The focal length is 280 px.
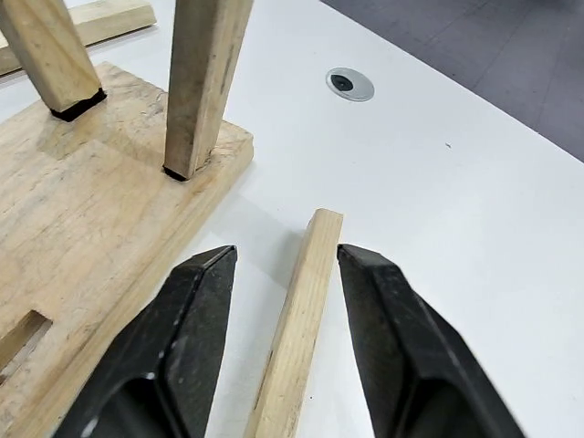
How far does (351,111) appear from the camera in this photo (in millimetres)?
277

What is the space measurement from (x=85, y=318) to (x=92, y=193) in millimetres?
69

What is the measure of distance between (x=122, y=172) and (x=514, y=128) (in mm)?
404

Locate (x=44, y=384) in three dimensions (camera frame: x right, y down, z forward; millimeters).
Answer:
(-97, 59, 108)

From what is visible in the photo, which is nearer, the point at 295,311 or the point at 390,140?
the point at 295,311

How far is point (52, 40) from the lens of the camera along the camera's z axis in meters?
0.145

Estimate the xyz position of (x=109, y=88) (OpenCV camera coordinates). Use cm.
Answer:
(-12.3, -10.1, 18.9)

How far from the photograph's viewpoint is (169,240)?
0.150m

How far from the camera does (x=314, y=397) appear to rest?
0.153 m

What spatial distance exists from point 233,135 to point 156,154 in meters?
0.051

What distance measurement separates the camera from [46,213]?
0.140 metres

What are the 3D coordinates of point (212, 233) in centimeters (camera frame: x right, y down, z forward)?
(-5.1, -0.2, 18.2)

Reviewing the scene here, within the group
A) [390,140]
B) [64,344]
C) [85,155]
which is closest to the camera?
[64,344]

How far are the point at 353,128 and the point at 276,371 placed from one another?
22.6 cm

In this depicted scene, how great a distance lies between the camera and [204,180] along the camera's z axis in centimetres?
17.0

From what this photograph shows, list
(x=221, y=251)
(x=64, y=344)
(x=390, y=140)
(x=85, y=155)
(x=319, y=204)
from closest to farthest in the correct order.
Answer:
(x=221, y=251)
(x=64, y=344)
(x=85, y=155)
(x=319, y=204)
(x=390, y=140)

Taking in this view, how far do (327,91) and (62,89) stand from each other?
21.9 cm

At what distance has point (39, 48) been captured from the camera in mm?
141

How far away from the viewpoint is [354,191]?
22.5 centimetres

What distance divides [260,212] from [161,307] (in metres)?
0.139

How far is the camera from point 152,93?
0.637 ft

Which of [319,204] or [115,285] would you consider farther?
[319,204]

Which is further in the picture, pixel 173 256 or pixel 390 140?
pixel 390 140
